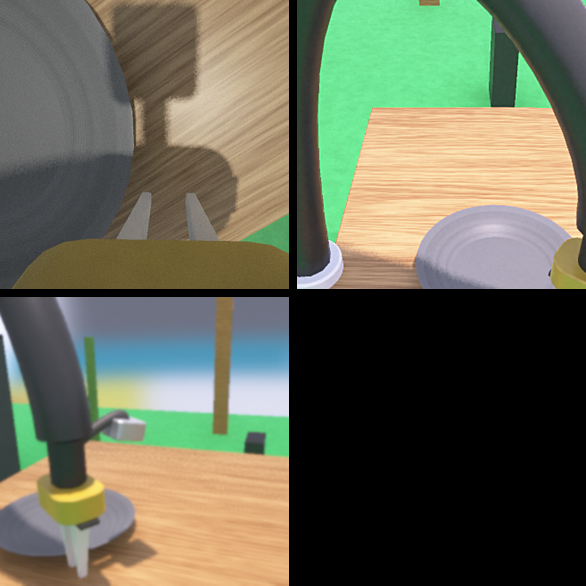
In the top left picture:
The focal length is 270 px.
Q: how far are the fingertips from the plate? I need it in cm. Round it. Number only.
11
